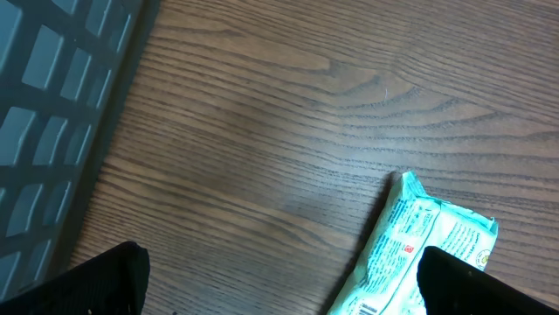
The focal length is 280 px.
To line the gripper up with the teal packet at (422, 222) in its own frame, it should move 3.6 in to the right and 1.8 in down.
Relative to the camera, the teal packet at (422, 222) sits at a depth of 7.1 in.
